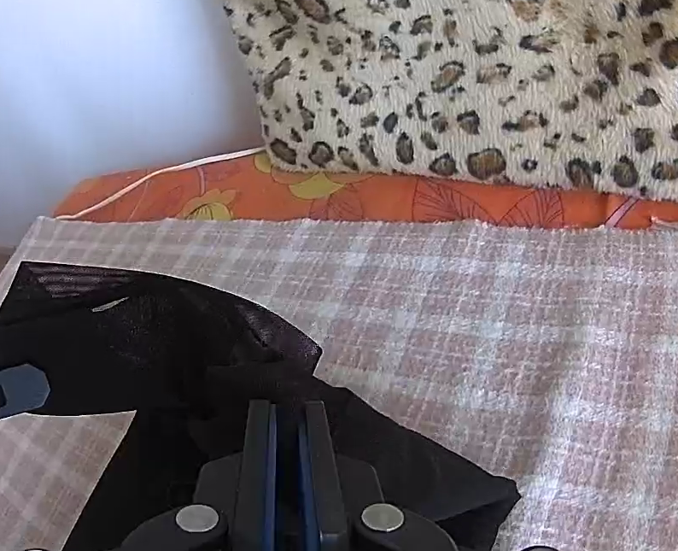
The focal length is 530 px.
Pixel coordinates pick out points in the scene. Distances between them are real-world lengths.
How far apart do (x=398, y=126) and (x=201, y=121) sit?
0.324 m

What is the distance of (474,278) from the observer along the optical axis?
284 millimetres

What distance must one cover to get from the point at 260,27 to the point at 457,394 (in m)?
0.286

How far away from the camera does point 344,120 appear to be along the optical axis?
0.359 metres

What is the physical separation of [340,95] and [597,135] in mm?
175

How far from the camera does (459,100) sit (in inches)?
12.08

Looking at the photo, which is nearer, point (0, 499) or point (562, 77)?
point (562, 77)

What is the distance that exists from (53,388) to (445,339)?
0.619 ft

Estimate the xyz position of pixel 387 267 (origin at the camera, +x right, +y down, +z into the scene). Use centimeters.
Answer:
(2.9, -0.5, 31.3)

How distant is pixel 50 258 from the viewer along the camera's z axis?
1.659ft

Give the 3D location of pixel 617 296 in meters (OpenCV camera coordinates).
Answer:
(0.143, 0.010, 0.242)

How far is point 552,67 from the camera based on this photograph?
0.268 metres

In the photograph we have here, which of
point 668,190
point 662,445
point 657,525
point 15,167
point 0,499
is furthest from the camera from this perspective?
point 15,167

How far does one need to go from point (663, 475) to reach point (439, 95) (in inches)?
9.76

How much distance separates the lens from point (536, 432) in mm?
216

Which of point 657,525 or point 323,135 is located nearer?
point 657,525

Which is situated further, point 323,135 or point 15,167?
point 15,167

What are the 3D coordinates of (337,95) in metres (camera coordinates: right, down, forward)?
(0.001, -0.126, 0.354)

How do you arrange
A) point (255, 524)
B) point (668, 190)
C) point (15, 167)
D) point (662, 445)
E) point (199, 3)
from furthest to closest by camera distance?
point (15, 167), point (199, 3), point (668, 190), point (662, 445), point (255, 524)

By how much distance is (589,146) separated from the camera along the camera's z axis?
0.275 m

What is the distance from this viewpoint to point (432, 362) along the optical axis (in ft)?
0.860

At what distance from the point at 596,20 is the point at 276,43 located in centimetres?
22.4

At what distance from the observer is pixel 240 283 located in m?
0.354
